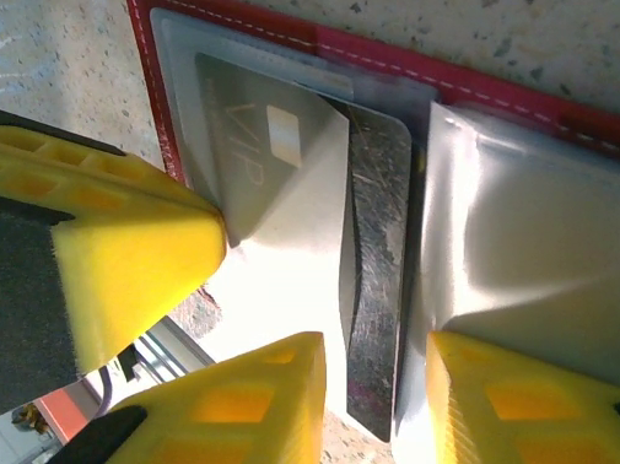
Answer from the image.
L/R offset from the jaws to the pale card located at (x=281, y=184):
2.0 cm left
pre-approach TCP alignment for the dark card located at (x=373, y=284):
0.0 cm left and 1.1 cm up
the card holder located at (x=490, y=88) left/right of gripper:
right
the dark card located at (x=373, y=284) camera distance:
9.6 cm
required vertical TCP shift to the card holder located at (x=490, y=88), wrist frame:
5.4 cm up
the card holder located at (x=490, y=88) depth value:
6.5 cm
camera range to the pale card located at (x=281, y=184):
10.4 cm
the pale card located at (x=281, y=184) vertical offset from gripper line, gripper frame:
2.5 cm up
